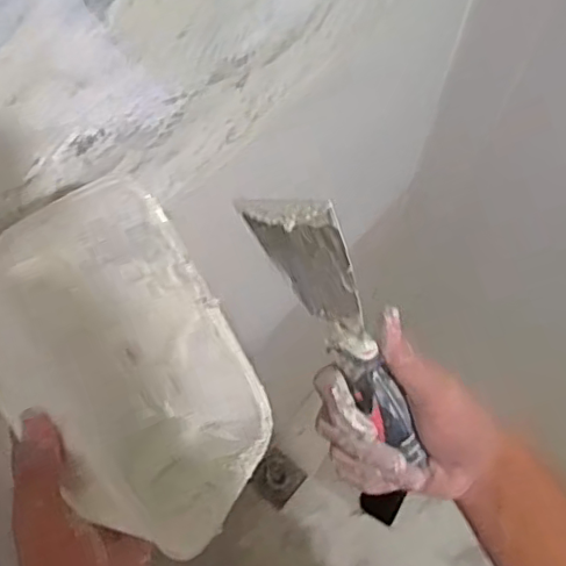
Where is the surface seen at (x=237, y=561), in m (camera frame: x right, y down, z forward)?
(-0.096, 0.584, 1.399)

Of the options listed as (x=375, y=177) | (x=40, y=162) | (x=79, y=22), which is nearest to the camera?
(x=79, y=22)

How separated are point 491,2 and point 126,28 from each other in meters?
0.565

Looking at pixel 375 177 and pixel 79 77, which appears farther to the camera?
pixel 375 177

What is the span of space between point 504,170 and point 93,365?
2.747ft

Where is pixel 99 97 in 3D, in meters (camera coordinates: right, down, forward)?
(-0.112, -0.113, 0.402)

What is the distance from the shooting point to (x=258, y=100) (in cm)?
55.9

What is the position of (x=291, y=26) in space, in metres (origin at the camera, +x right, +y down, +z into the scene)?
(0.006, -0.207, 0.531)

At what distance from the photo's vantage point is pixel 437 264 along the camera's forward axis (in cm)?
122.6

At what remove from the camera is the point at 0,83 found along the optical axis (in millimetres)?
335

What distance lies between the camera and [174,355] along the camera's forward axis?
0.392 meters

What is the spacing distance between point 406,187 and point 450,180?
72mm

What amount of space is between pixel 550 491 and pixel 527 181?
2.367 ft

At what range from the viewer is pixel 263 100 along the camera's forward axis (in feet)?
1.855

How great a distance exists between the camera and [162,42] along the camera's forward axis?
0.418m

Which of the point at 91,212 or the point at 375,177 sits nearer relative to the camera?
the point at 91,212

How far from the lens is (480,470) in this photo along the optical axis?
1.347 feet

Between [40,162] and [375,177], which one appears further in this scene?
[375,177]

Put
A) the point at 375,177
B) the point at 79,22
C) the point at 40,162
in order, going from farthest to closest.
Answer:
the point at 375,177, the point at 40,162, the point at 79,22

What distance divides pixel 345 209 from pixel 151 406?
767 mm

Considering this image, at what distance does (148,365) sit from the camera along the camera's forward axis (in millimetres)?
402

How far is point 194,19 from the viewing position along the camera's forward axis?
42.6cm

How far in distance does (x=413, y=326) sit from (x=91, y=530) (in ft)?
3.377
